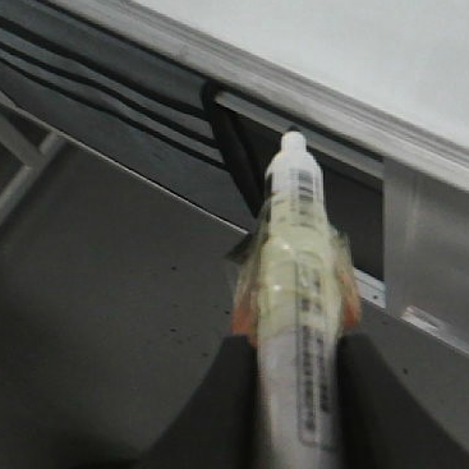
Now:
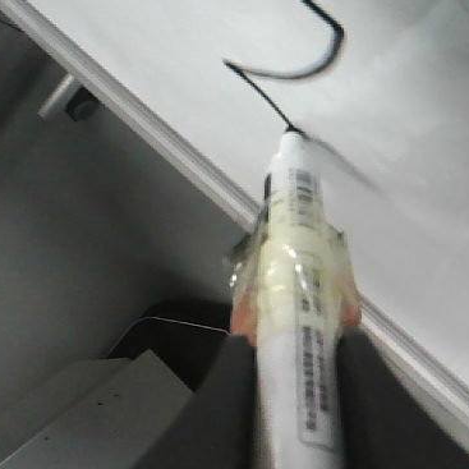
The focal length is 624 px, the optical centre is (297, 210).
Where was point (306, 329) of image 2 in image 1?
moved
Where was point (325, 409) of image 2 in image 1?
moved
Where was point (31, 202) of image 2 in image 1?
out of view
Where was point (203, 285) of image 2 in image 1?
[117, 442]
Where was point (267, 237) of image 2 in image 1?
moved
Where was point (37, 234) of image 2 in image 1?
out of view
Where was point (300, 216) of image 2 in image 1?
moved
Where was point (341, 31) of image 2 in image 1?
out of view
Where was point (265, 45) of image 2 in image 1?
out of view
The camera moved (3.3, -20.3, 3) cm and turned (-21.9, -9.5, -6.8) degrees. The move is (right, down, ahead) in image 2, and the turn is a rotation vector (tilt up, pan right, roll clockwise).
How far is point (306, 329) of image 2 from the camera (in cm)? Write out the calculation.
In image 1: it moved, so can't triangulate
Depth by eye ≈ 10.8 cm
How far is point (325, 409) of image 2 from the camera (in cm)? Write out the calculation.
In image 1: it moved, so can't triangulate
Depth by eye ≈ 9.6 cm
